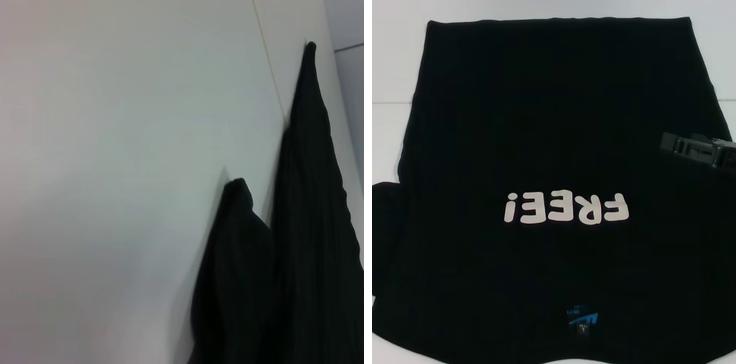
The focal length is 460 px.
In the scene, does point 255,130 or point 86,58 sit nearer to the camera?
point 86,58

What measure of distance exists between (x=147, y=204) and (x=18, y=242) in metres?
0.071

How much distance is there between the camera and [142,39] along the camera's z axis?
199 mm

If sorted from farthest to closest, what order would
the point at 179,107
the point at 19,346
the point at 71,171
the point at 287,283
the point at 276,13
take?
1. the point at 276,13
2. the point at 287,283
3. the point at 179,107
4. the point at 71,171
5. the point at 19,346

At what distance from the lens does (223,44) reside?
309mm

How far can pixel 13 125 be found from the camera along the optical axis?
0.121 meters

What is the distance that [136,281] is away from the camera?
167 millimetres

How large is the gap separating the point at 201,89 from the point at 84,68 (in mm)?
112

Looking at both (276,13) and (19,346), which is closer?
(19,346)

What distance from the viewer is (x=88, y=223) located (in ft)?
0.476

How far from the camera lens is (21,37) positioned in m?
0.129

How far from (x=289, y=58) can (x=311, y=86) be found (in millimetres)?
80

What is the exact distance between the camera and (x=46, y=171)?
13.1 centimetres

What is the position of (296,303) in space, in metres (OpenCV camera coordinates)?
(0.079, 0.084, 0.323)

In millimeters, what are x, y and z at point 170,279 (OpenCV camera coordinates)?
(-5, 40, 191)

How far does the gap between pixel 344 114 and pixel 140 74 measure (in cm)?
87.0

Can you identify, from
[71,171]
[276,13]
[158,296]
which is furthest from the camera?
[276,13]

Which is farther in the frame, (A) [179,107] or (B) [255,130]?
(B) [255,130]

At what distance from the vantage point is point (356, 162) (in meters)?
1.061

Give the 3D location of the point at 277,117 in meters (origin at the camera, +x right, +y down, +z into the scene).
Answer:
(0.088, -0.059, 0.427)

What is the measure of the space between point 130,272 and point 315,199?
38.3 cm

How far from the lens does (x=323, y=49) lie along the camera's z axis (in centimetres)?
80.5

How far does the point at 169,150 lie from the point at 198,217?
0.040 m
